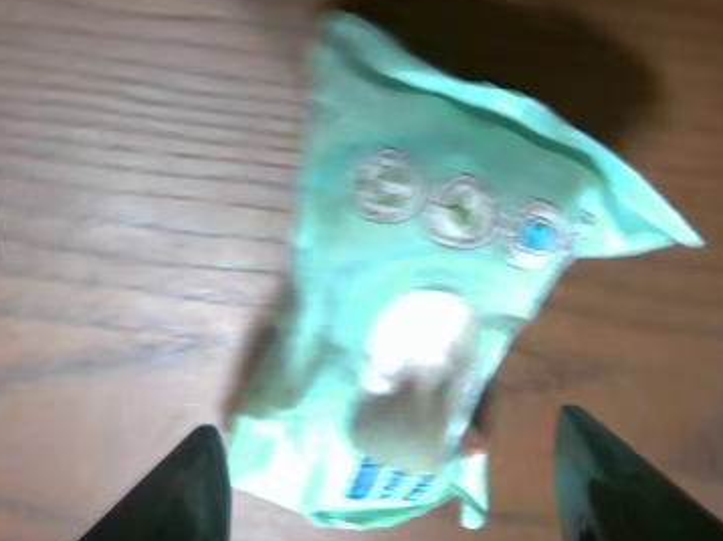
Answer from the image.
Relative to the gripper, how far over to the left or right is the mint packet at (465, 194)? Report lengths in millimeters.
17 right
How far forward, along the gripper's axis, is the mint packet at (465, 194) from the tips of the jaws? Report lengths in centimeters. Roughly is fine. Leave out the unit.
4
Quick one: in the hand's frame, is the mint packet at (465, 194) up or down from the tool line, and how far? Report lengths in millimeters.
27 up
